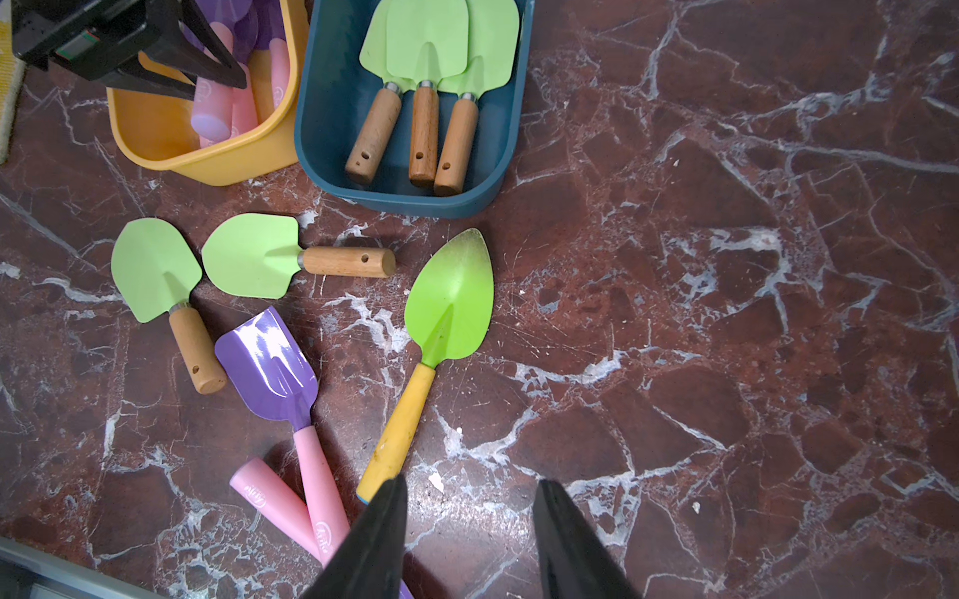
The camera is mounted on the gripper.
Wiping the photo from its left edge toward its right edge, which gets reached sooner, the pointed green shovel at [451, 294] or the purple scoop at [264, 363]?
The purple scoop
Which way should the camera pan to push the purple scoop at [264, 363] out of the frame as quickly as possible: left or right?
Right
